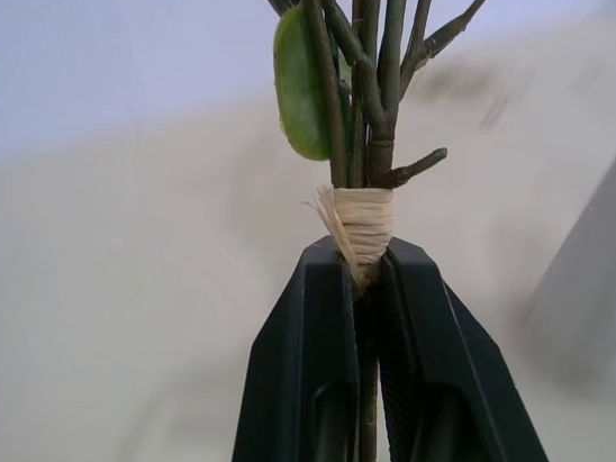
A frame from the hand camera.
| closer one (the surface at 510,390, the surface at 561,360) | surface at 510,390 |
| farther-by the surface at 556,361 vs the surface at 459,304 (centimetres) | 16.5 |
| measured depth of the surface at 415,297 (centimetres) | 7.0 |
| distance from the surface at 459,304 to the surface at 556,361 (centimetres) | 20.7 |
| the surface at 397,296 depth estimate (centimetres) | 7.1 |
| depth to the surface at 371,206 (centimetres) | 8.4 |
